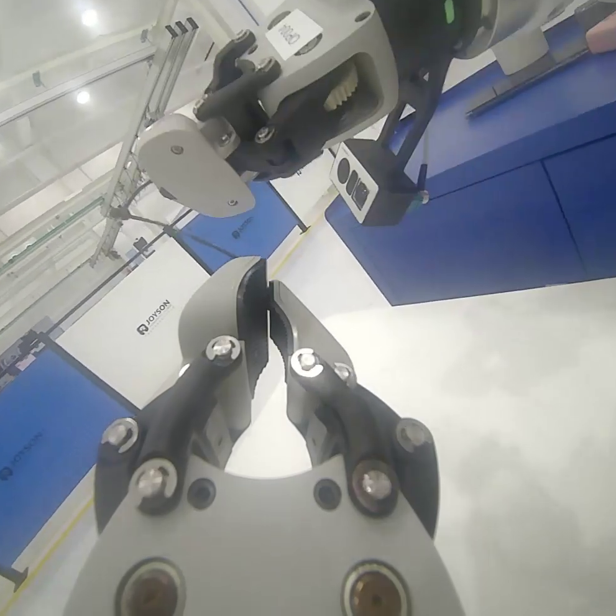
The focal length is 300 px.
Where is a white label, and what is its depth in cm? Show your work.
Position in the image: (296, 28)
Opposite edges: (274, 47), (310, 19)
Span in the image = √((310 − 274)² + (47 − 19)²) = 46 px
True span ≈ 1.7 cm
Depth = focal length × true span / span in the image = 300 × 1.7 / 46 = 11.1 cm
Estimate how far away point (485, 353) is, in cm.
30.7
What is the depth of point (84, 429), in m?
2.419
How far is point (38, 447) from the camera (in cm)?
222.4
